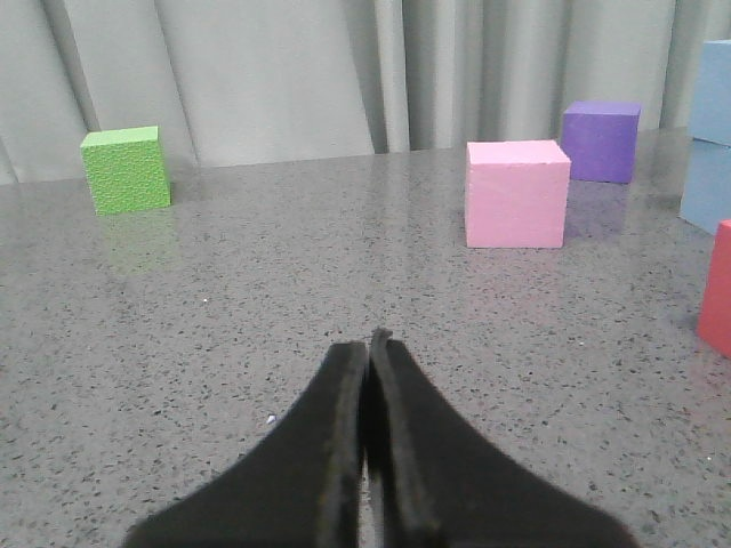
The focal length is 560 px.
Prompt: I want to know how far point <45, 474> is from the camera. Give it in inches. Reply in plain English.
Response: Its depth is about 8 in.

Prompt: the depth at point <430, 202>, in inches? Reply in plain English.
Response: 19 in.

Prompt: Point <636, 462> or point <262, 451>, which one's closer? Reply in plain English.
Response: Point <262, 451> is closer.

